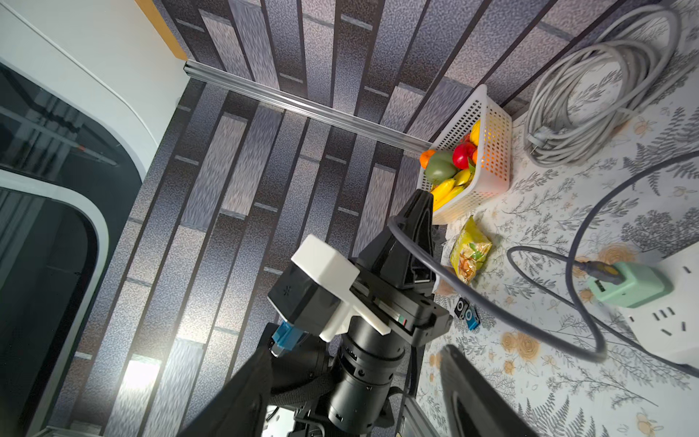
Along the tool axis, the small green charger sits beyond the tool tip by 120 millimetres.
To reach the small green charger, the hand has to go right.
